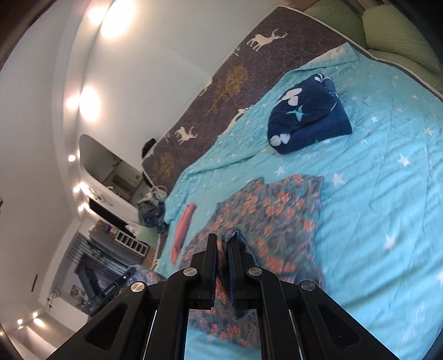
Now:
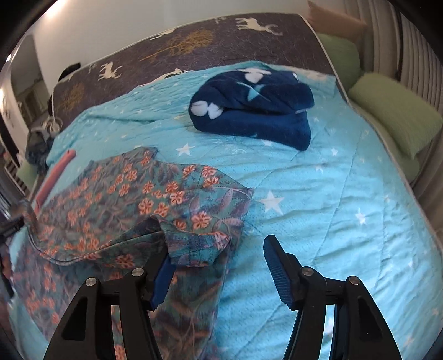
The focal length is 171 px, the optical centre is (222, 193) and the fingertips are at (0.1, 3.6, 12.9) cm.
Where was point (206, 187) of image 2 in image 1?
[298, 186]
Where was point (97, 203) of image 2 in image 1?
[236, 224]
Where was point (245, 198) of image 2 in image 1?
[318, 181]
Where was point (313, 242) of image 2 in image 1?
[366, 192]
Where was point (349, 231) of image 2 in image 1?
[393, 174]
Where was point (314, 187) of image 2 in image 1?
[363, 156]
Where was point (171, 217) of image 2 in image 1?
[285, 209]
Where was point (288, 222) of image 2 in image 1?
[348, 186]
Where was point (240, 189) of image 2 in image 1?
[316, 179]
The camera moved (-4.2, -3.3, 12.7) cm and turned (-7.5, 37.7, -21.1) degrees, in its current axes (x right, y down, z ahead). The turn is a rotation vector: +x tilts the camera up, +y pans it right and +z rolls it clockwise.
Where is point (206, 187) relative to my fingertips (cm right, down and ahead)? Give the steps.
Match in image 1: (298, 186)
Lens distortion: too large to triangulate
Depth by eye ≈ 17.9 cm
Right of the camera = (x - centre x) · depth / focal length = (206 - 222) · 17.9 / 171 = -1.7 cm
Down from the camera = (y - centre y) · depth / focal length = (187 - 193) · 17.9 / 171 = -0.6 cm
From the fingertips = (right, down, depth) - fingertips = (-1.7, -0.6, 17.9) - (0.1, 3.6, 12.9) = (-1.8, -4.2, 5.0) cm
Between the fingers? no
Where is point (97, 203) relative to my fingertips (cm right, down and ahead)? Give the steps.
Match in image 1: (236, 224)
Lens distortion: too large to triangulate
Depth by eye ≈ 21.0 cm
Right of the camera ≈ -19.2 cm
Down from the camera ≈ 1.5 cm
From the fingertips = (right, down, depth) - fingertips = (-19.2, 1.5, 21.0) - (0.1, 3.6, 12.9) = (-19.3, -2.1, 8.1) cm
Between the fingers? no
